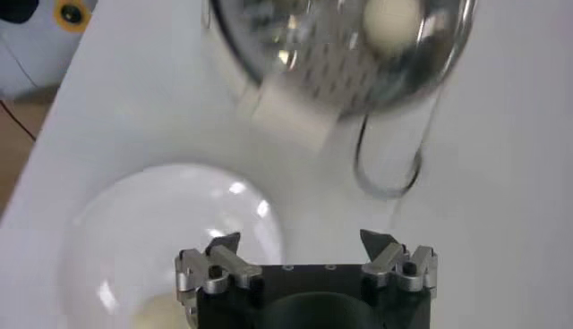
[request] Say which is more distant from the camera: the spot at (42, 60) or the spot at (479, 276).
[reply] The spot at (42, 60).
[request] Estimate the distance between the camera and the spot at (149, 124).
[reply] Approximately 421 millimeters.
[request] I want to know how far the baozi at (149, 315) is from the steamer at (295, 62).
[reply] Approximately 419 millimeters.
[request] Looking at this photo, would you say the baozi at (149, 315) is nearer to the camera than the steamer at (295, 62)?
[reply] No.
